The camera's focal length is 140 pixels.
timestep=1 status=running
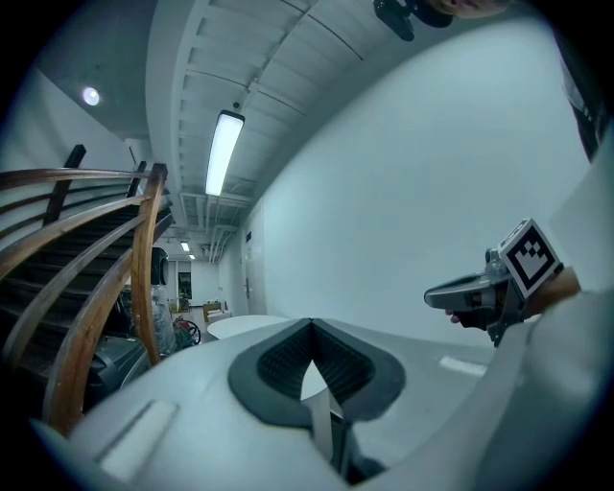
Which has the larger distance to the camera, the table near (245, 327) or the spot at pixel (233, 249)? The spot at pixel (233, 249) lies farther out.
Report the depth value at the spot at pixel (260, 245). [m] Somewhere near 1.63 metres.
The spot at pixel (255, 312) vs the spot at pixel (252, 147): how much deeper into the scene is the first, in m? My estimate is 0.44 metres.
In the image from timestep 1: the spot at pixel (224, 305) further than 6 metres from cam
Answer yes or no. No.
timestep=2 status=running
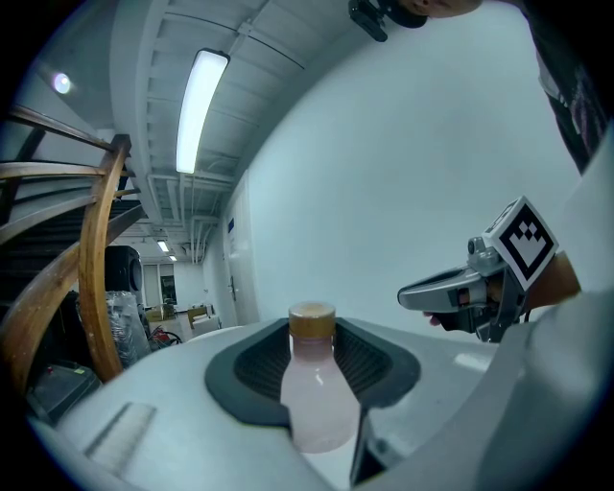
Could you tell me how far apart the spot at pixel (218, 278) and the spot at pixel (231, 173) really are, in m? approx 1.86 metres
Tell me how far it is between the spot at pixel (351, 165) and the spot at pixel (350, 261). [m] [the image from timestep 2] ~0.36 metres
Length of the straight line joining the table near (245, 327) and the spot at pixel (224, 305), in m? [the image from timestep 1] The distance is about 3.84 metres.
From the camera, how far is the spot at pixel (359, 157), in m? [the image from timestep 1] It's 0.66 metres away.
